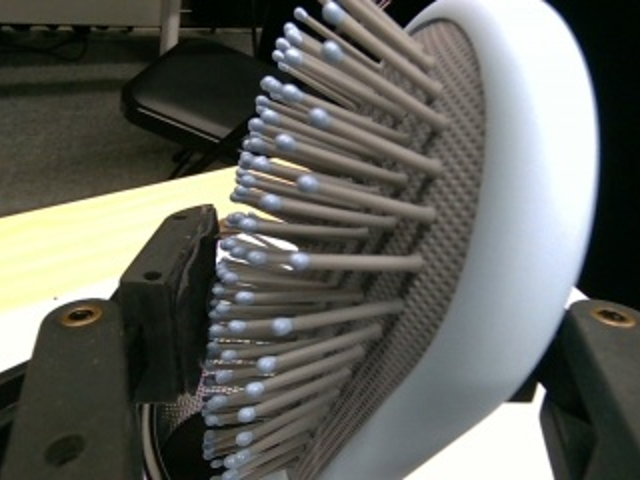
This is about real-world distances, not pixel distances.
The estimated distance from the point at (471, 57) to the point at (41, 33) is 213.9 cm.
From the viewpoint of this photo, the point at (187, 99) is 87.1 cm away.
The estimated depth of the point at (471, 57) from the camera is 7.2 cm.
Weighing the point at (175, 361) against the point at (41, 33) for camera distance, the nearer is the point at (175, 361).
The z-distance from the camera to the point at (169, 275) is 8.1 cm.
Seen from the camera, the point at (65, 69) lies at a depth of 156.5 cm.
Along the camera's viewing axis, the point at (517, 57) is 6.6 cm out.
